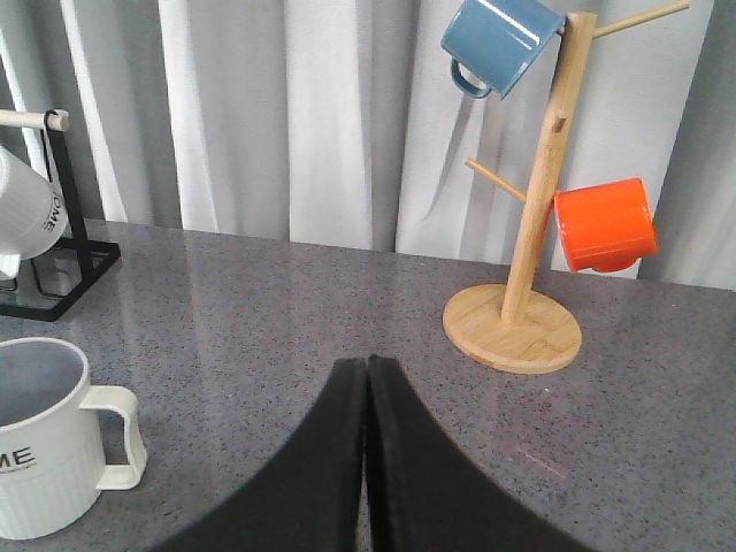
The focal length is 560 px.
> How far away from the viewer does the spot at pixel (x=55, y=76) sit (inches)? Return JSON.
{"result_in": 26.0}
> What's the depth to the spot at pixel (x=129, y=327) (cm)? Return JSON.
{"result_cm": 53.5}
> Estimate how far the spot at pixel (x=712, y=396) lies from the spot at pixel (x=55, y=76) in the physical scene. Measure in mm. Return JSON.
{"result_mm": 756}
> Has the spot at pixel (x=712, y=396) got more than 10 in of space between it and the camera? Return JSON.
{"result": true}
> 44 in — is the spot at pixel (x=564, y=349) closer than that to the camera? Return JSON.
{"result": true}
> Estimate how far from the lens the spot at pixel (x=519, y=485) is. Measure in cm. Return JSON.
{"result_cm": 40.4}
